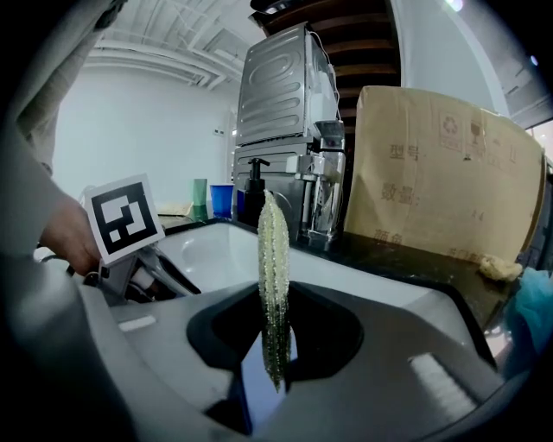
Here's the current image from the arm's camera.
Q1. Could you tell me how far apart the spot at [186, 265] and the spot at [183, 189] really are?
Options: 319.0 centimeters | 203.9 centimeters | 781.1 centimeters | 499.2 centimeters
A1. 203.9 centimeters

Q2. hey which is further back, the spot at [228, 179] or the spot at [378, 261]
Options: the spot at [228, 179] | the spot at [378, 261]
A2. the spot at [228, 179]

Q3. Checking: how far is the spot at [327, 280] from my camera right now?
Options: 17.8 centimeters | 35.5 centimeters
A3. 17.8 centimeters

